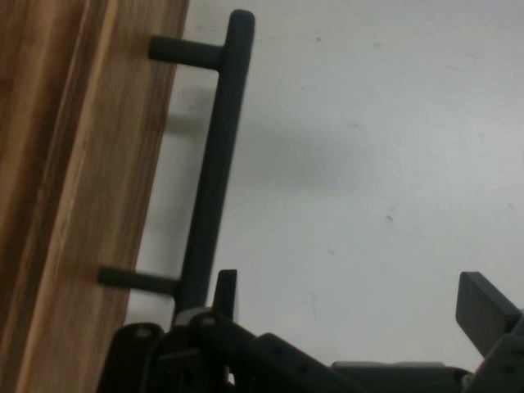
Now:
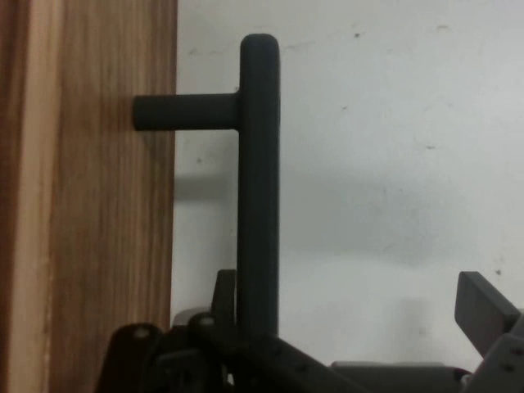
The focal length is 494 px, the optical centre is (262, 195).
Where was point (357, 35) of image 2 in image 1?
[318, 39]
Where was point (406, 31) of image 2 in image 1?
[353, 43]
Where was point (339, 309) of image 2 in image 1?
[269, 233]
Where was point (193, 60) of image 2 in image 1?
[193, 33]
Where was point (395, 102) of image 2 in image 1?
[336, 91]
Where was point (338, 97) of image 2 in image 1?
[297, 80]
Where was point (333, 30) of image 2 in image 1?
[301, 32]
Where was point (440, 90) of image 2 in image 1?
[370, 89]
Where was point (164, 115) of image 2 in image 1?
[171, 52]
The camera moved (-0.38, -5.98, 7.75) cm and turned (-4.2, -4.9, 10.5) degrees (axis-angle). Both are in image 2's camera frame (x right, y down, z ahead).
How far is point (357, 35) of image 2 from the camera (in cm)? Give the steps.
Same point in image 1: (318, 39)
Lens distortion: small
Corrected for the turn = (318, 39) rotated by (4.2, 4.9, -10.5) degrees = (329, -16)
Disparity in y = -16 − 35 = -51 px
Pixels from centre = -16 − 195 = -211 px
Depth = (focal length × move down − pixels from centre × move ahead) ÷ disparity = (494 × (-5.98) − (-211) × 7.75) ÷ (-51) = (-2954.12 − (-1635.25)) ÷ (-51) = -1318.87 ÷ (-51) = 25.9 cm
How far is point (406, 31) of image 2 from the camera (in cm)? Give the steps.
Same point in image 1: (353, 43)
Lens distortion: small
Corrected for the turn = (353, 43) rotated by (4.2, 4.9, -10.5) degrees = (366, -19)
Disparity in y = -19 − 31 = -50 px
Pixels from centre = -19 − 195 = -214 px
Depth = (focal length × move down − pixels from centre × move ahead) ÷ disparity = (494 × (-5.98) − (-214) × 7.75) ÷ (-50) = (-2954.12 − (-1658.5)) ÷ (-50) = -1295.62 ÷ (-50) = 25.9 cm
